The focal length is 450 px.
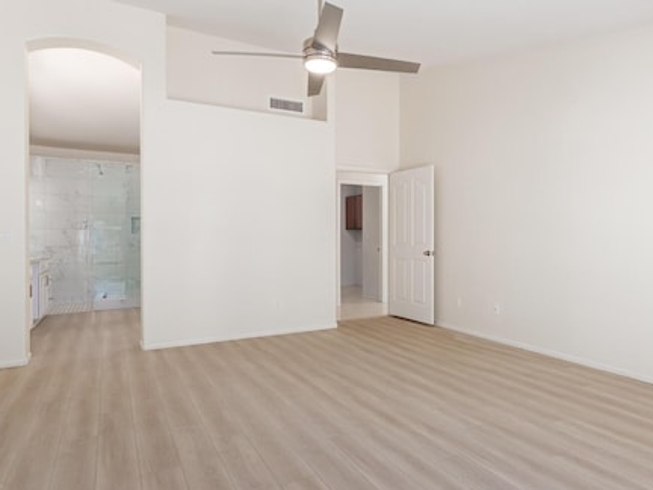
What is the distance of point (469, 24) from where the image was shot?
425 cm

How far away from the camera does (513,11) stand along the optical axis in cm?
385

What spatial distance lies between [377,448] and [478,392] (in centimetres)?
125

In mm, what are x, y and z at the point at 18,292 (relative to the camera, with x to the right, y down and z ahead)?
(-2711, 420, 4334)

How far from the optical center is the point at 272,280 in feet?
18.2

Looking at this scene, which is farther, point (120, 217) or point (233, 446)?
point (120, 217)

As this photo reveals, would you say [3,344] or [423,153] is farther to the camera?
[423,153]

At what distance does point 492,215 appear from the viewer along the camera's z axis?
5.14m

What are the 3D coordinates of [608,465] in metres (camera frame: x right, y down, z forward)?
(1.54, 1.20, 2.31)

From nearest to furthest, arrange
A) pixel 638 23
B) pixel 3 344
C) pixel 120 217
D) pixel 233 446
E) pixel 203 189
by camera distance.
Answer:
pixel 233 446 → pixel 638 23 → pixel 3 344 → pixel 203 189 → pixel 120 217

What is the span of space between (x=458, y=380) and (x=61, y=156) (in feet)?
24.8

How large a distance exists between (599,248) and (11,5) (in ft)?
18.9

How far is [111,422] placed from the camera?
3.10 m

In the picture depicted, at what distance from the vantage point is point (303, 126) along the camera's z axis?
5653 mm

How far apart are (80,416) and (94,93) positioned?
15.2ft

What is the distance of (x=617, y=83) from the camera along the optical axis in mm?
3857

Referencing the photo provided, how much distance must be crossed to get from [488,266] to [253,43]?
152 inches

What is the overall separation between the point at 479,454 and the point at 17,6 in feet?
16.9

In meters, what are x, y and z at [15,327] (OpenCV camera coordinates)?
(-2.74, 0.73, 4.35)

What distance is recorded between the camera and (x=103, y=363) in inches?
176

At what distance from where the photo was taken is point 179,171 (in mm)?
5010

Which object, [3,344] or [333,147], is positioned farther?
[333,147]

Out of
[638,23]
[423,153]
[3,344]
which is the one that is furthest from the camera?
[423,153]
